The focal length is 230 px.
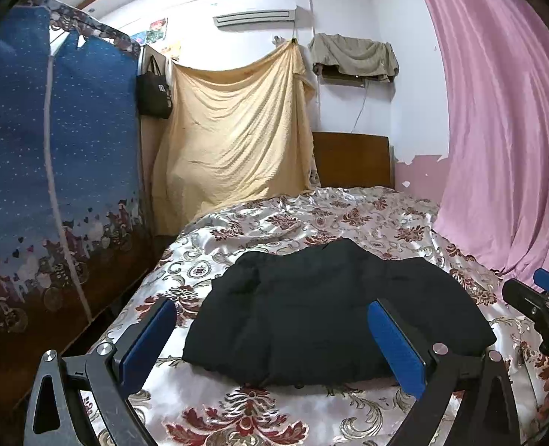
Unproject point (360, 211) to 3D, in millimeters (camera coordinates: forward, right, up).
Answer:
(1171, 459, 64)

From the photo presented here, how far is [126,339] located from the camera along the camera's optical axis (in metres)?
0.068

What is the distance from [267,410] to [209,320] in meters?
0.158

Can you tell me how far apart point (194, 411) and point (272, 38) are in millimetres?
2482

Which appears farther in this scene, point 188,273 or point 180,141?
point 180,141

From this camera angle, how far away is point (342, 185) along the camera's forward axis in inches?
75.63

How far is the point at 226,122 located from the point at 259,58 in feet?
2.572

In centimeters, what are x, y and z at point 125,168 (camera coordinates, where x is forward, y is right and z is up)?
(102.1, -79.4, 30.1)

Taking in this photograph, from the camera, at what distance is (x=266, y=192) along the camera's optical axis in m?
1.451

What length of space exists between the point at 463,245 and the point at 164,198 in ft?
5.563

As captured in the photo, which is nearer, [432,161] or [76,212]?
[76,212]

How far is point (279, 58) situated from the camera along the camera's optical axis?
5.430 ft

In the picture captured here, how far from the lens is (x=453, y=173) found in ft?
2.882

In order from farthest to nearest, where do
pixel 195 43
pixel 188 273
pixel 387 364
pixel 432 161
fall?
pixel 195 43, pixel 432 161, pixel 188 273, pixel 387 364

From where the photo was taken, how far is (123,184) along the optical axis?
3.297 feet

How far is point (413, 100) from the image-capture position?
4.619ft

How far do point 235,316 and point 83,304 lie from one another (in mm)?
833

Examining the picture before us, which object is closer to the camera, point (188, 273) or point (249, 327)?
point (249, 327)

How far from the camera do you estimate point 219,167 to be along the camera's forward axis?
1.456 meters

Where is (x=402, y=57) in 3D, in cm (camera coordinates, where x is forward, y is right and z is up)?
(138.4, 111.2, 146.5)

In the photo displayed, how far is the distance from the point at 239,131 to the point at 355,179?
3.479ft

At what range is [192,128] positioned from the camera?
1.543 metres

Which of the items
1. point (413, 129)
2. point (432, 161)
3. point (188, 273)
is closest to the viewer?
point (188, 273)
